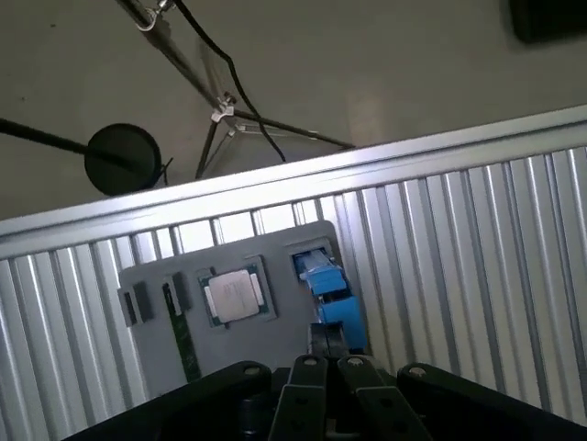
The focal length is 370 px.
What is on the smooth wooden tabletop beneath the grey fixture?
The surface beneath the grey fixture is ridged metal, not smooth wood.
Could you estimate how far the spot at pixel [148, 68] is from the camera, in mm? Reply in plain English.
Looking through the camera, the spot at pixel [148, 68] is about 1138 millimeters away.
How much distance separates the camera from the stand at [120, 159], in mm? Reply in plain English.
The depth of the stand at [120, 159] is 1083 millimeters.
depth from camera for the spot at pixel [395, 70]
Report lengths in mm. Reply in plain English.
The spot at pixel [395, 70] has a depth from the camera of 1149 millimeters.
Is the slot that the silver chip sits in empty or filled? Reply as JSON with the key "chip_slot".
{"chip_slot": "filled"}
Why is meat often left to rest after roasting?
Resting lets the juices settle back through the meat so that fewer run out when it is carved.
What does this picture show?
A black gripper reaches over a grey fixture holding a silver chip, a green strip and a blue part, all on a ridged metal surface with stand legs on the floor beyond.
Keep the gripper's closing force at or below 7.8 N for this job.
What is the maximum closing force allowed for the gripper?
The maximum closing force allowed is 7.8 N.
